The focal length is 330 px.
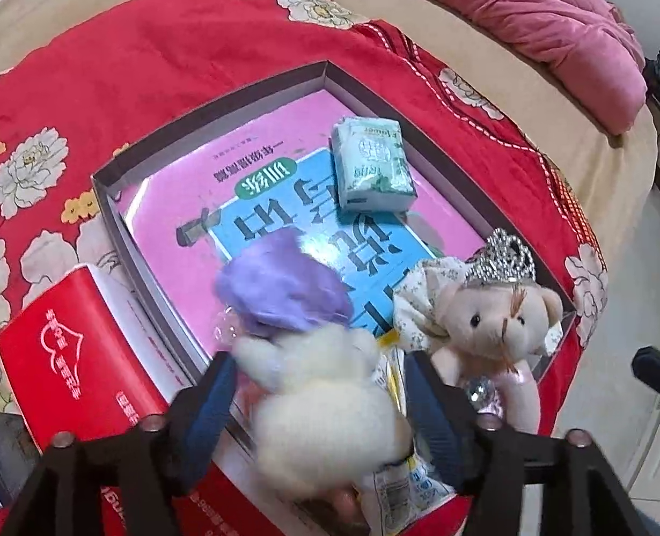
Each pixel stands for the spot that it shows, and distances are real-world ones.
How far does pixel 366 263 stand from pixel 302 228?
0.049 metres

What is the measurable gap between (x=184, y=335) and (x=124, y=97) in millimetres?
256

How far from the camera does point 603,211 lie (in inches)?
11.71

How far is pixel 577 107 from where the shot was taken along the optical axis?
38.2cm

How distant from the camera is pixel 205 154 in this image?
233mm

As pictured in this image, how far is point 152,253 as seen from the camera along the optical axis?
0.658ft

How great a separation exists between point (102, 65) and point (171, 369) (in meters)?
0.373

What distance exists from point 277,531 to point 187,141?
0.257m

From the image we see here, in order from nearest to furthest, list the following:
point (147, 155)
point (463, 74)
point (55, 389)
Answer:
point (55, 389) < point (147, 155) < point (463, 74)

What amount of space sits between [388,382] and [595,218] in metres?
0.334

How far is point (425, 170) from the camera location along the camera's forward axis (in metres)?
0.256

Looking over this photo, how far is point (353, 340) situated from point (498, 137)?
28.4 cm

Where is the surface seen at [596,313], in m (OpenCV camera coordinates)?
(0.272, 0.045, 0.252)

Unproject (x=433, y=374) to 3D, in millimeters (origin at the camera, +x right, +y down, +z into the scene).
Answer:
(34, 34, 99)

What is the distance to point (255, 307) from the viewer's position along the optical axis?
0.377 feet

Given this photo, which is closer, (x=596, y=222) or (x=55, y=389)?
(x=55, y=389)

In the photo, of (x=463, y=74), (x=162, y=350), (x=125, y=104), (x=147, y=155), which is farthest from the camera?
(x=463, y=74)

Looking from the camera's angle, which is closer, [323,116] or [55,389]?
[55,389]

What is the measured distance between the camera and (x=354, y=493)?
12.9cm

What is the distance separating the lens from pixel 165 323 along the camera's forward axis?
172mm

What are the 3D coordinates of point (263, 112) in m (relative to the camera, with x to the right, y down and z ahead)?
(-0.056, -0.133, 0.254)

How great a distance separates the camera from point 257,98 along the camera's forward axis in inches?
9.75
